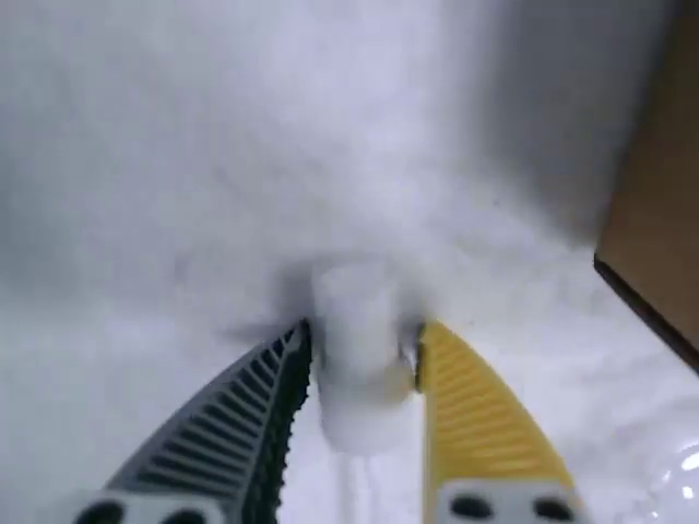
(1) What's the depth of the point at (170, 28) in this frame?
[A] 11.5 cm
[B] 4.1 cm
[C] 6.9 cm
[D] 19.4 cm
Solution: A
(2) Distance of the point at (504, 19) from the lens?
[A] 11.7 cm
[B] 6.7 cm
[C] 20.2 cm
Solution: A
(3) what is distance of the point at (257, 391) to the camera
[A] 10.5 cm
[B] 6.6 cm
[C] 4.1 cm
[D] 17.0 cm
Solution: A
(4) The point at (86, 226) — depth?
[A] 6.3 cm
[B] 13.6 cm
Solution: B
